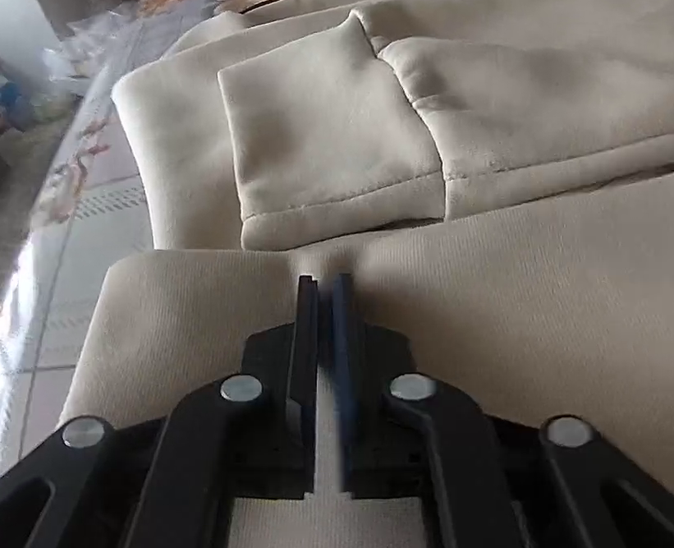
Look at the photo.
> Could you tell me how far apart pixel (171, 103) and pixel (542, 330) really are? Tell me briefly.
approx 18.7 centimetres
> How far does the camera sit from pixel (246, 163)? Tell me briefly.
Around 16.9 centimetres.
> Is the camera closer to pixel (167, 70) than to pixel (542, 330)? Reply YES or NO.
NO
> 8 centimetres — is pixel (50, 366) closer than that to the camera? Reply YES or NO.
NO
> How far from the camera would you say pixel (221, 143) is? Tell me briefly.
Depth: 18.6 centimetres.
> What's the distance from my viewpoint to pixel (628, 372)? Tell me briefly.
10.3 centimetres from the camera.
